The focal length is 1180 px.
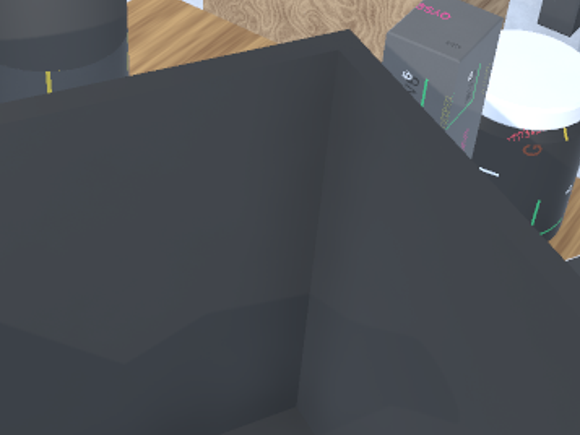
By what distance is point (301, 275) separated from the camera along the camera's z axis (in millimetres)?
536

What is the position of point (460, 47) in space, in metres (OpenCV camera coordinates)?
(0.073, -0.073, 0.507)

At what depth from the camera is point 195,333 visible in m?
0.527

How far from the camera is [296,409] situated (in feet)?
1.973

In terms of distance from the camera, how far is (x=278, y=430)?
590 mm

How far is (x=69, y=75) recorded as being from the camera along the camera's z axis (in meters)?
0.556

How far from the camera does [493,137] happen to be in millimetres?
647

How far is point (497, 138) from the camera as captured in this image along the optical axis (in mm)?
646

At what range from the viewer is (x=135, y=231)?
0.470 metres

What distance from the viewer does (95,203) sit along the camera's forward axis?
0.451 meters
